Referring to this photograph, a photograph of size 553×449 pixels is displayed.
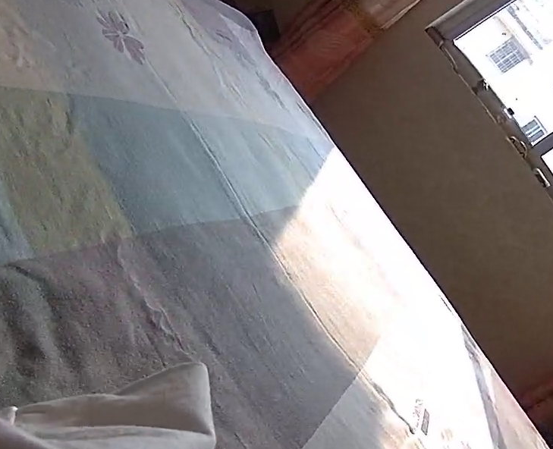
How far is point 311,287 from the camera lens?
728 millimetres

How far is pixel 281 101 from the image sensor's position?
1.30 m

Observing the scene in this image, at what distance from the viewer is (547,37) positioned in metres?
2.29

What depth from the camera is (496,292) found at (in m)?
2.29

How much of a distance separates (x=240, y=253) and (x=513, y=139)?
1.99m

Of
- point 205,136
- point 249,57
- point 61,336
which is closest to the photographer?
point 61,336

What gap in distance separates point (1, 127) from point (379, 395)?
0.52 meters

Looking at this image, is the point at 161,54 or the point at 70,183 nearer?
the point at 70,183

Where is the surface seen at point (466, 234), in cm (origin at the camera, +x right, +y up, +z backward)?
(80.8, -3.4, -232.2)

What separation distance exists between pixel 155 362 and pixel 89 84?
1.087 feet

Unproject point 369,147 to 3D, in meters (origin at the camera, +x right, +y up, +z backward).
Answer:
(0.392, 0.338, -2.421)

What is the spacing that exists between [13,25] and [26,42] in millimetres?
28

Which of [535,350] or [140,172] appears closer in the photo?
[140,172]

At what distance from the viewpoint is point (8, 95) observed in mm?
456

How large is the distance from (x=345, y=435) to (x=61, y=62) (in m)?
0.49

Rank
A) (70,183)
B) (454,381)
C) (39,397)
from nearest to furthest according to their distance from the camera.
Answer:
1. (39,397)
2. (70,183)
3. (454,381)

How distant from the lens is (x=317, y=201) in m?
1.01

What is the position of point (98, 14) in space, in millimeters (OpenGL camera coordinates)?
(-252, 292, -718)

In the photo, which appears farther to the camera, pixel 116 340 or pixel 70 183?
pixel 70 183

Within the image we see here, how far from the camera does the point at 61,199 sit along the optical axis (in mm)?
437

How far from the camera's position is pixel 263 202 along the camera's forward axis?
2.564ft

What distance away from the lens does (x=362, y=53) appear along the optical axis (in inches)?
94.62

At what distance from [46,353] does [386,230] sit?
1086 mm
